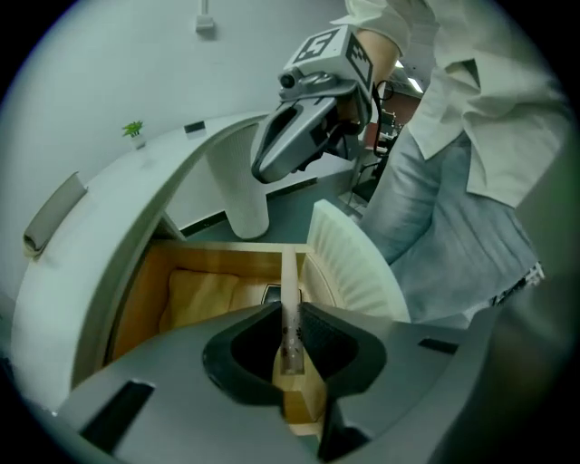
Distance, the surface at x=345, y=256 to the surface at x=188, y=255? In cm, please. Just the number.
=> 23.1
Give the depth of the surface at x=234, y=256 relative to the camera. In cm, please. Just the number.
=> 19.2
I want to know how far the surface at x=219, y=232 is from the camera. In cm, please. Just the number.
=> 105.0
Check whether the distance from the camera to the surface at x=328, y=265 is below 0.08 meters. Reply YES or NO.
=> NO
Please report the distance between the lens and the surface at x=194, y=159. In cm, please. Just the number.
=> 11.8
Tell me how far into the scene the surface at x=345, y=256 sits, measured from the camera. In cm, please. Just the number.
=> 12.6
